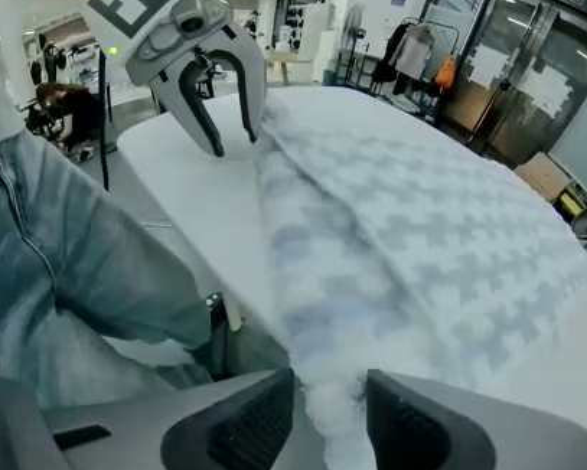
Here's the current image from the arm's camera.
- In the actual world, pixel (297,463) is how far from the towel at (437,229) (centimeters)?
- 81.7 cm
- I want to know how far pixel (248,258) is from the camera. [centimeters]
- 15.4 cm
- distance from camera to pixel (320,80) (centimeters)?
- 392.9 cm
